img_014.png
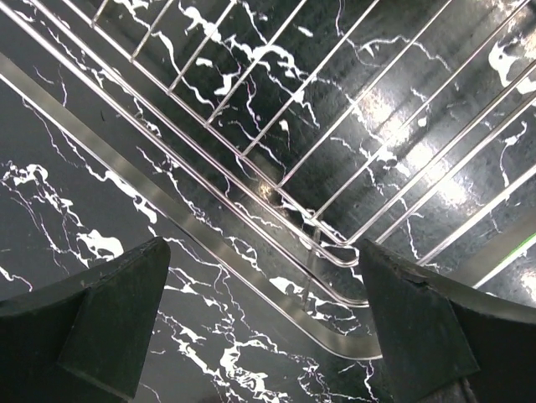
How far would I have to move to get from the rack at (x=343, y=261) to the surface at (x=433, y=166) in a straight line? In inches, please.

About 3.6 inches

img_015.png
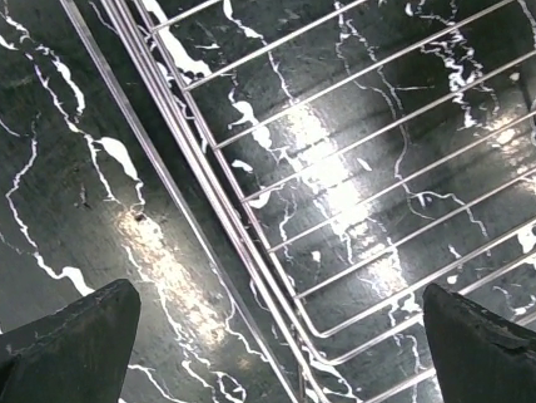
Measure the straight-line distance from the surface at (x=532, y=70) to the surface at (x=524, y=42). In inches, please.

About 0.7 inches

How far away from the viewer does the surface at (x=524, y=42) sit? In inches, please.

About 10.9 inches

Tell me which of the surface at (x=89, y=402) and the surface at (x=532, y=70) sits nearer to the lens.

The surface at (x=89, y=402)

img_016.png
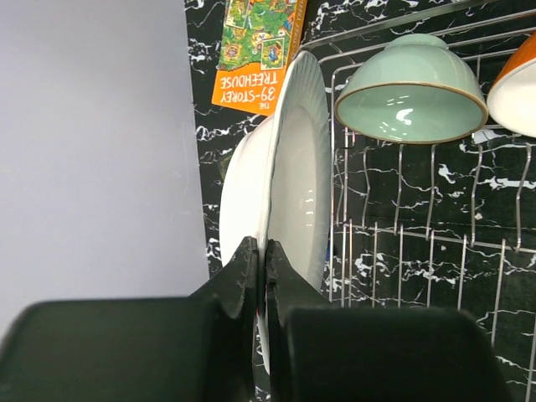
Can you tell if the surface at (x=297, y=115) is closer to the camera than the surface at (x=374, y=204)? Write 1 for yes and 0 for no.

1

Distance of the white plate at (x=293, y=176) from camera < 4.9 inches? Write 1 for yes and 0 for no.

0

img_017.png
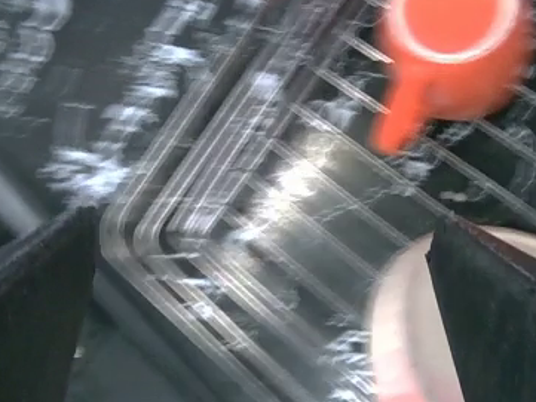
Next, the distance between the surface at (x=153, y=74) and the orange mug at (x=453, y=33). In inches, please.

About 10.6 inches

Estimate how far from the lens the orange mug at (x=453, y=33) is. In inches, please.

About 10.8 inches

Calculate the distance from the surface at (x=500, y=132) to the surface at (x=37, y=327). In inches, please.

About 13.5 inches

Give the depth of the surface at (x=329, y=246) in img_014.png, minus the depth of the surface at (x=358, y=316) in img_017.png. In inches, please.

-6.7 inches

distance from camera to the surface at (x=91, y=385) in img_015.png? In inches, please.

About 4.4 inches

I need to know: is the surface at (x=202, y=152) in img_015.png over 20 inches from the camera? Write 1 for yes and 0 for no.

0

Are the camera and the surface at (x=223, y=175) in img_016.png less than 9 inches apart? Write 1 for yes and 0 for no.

0

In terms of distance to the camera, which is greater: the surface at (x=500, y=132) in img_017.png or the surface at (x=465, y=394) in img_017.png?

The surface at (x=500, y=132) in img_017.png

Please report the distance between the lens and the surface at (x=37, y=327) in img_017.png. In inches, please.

About 4.5 inches

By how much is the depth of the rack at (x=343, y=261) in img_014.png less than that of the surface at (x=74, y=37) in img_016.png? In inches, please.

7.5 inches

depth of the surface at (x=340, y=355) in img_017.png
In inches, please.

About 16.3 inches

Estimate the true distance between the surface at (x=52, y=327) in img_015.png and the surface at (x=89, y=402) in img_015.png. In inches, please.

About 0.9 inches

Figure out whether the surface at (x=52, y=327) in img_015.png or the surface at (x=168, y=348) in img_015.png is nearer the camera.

The surface at (x=52, y=327) in img_015.png

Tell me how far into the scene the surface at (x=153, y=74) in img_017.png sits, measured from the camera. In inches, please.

About 18.5 inches

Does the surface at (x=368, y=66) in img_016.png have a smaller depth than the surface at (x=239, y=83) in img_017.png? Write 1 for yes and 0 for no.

1

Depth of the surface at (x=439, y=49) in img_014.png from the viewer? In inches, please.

About 7.9 inches

